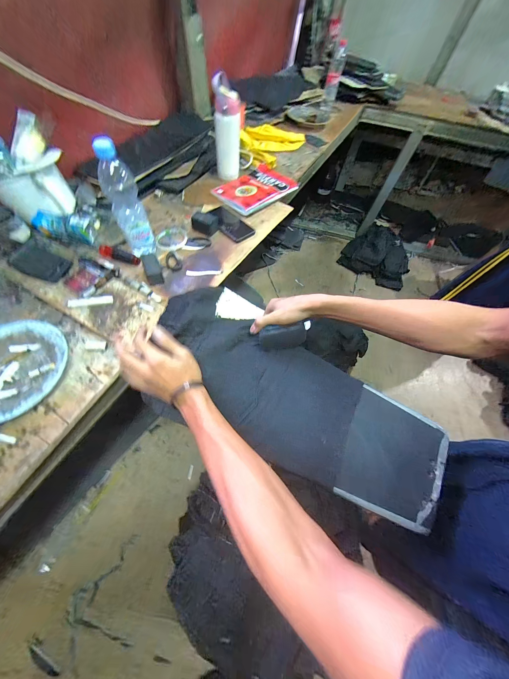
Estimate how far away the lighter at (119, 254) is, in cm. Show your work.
Opposite edges: (98, 249), (140, 260)
Real span ≈ 11.1 cm
Span in the image = √((140 − 98)² + (260 − 249)²) = 43 px
Focal length ≈ 230 px
Distance from the camera = focal length × real span / span in the image = 230 × 11.1 / 43 = 59.4 cm
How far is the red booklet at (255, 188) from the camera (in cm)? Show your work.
Opposite edges: (212, 192), (298, 185)
Real span ≈ 29.3 cm
Span in the image = √((298 − 212)² + (192 − 185)²) = 86 px
Distance from the camera = focal length × real span / span in the image = 230 × 29.3 / 86 = 78.4 cm
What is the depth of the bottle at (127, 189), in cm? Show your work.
Opposite edges: (98, 136), (146, 255)
Real span ≈ 29.0 cm
Span in the image = √((146 − 98)² + (255 − 136)²) = 128 px
Distance from the camera = focal length × real span / span in the image = 230 × 29.0 / 128 = 52.1 cm
